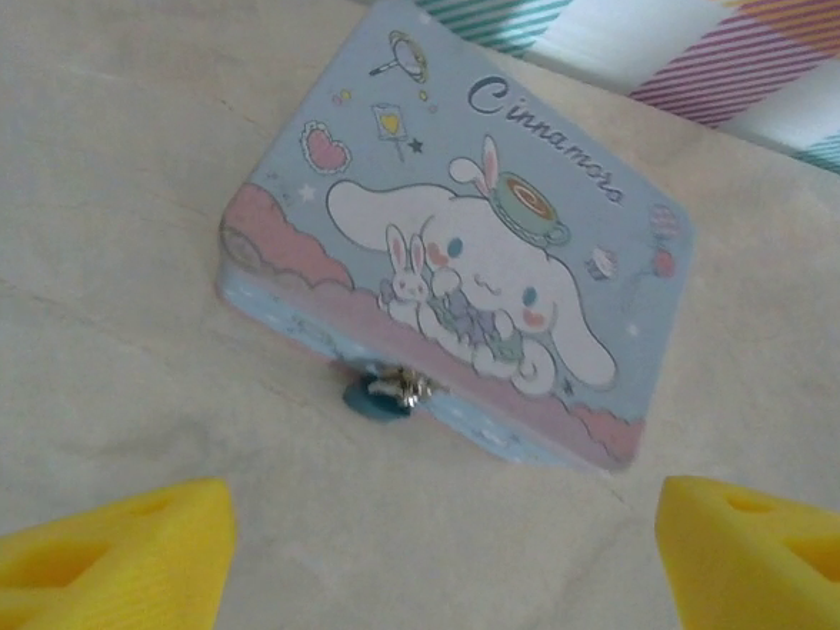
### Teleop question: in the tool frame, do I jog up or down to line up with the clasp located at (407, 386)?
down

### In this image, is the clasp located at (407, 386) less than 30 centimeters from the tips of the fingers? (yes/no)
yes

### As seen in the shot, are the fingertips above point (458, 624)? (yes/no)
yes

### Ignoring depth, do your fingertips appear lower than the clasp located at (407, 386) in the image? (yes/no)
yes

